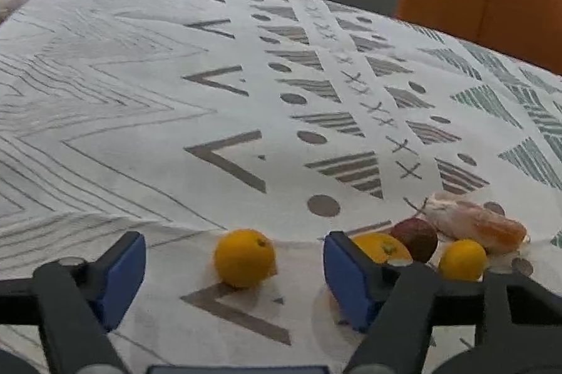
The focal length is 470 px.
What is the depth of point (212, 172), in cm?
23.5
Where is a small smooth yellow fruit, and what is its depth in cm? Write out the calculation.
Location: (243, 256)
Edges: (213, 258), (275, 258)
Size in the image = 275 − 213 = 62 px
True size ≈ 2.5 cm
Depth = focal length × true size / size in the image = 470 × 2.5 / 62 = 19.0 cm
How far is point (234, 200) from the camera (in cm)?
22.6
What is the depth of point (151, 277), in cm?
17.9
